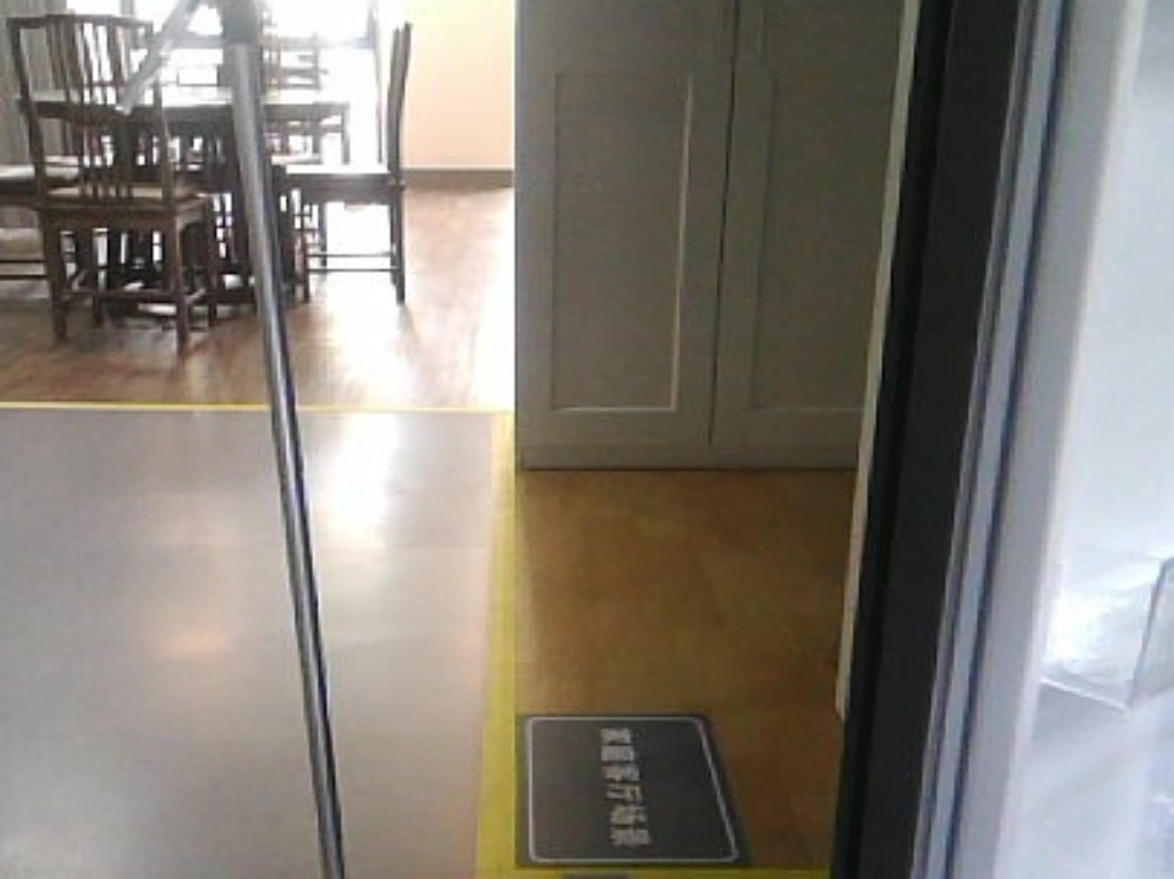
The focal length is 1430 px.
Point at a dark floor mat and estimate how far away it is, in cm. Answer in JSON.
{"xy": [634, 787], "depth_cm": 202.8}
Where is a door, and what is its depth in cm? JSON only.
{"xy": [1158, 420], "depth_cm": 86.4}
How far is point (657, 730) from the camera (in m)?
2.182
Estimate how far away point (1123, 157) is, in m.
0.742
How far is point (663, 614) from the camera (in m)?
2.579
